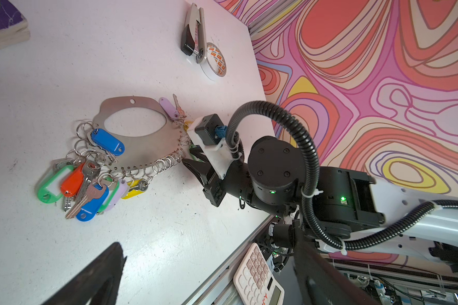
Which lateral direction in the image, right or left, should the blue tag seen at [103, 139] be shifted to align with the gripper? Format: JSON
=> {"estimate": "right"}
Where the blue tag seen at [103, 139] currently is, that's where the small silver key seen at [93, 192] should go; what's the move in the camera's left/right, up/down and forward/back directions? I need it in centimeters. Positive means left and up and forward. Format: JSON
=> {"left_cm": -0.3, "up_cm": 6.8, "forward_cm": 1.8}
